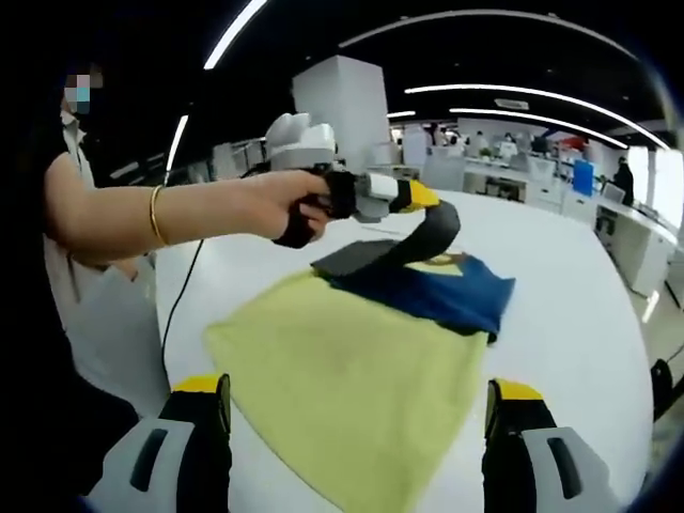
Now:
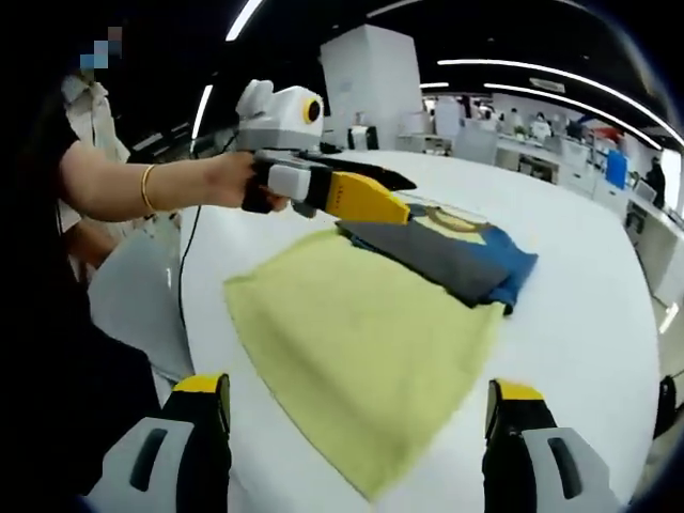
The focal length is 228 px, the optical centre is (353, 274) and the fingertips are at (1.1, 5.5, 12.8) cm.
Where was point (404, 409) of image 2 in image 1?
[400, 447]
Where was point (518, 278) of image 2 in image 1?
[499, 304]
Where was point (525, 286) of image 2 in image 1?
[506, 312]
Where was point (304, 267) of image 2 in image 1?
[283, 310]
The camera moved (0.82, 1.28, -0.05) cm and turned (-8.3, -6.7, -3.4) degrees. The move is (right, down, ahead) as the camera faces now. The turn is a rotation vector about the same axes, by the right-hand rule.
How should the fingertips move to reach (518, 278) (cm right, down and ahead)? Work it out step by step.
Match in image 1: (499, 304)
Lens distortion: too large to triangulate
Depth ≈ 24.7 cm
Right of the camera ≈ 22.2 cm
Down from the camera ≈ 0.5 cm
Offset = (right, down, depth) - fingertips = (22.2, 0.5, 24.7) - (1.1, 5.5, 12.8) = (21.1, -5.0, 11.9) cm
Between the fingers? no
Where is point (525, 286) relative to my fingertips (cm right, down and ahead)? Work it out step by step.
Match in image 1: (506, 312)
Lens distortion: too large to triangulate
Depth ≈ 25.0 cm
Right of the camera ≈ 23.8 cm
Down from the camera ≈ 1.7 cm
Offset = (right, down, depth) - fingertips = (23.8, 1.7, 25.0) - (1.1, 5.5, 12.8) = (22.7, -3.8, 12.2) cm
Between the fingers? no
